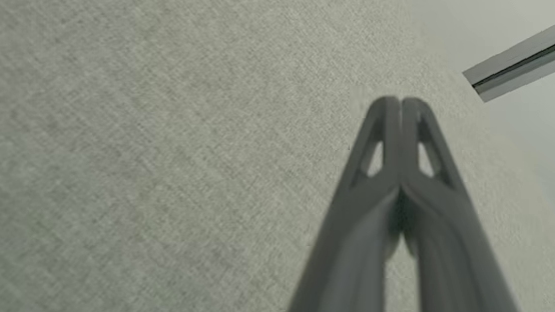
> what is distance between point (200,311) and point (59,303)
Use cm. Spell it out.
Four centimetres.
> Need depth of point (490,23) from the camera. Use cm. Spell it out.
Sixty-five centimetres.
> If I'm looking through this camera, how far away is point (59,303) in cm? Spell it out.
Fifteen centimetres.
> Point (26,81) is how far from point (490,23) in cm? Spell it out.
Sixty-four centimetres.
> Depth reading at point (377,46) in cm? Spell it out.
Thirty-one centimetres.
> How far would I have to move to get from point (98,65) to point (399,165) in a straight line in cm? Spell it out.
Thirteen centimetres.
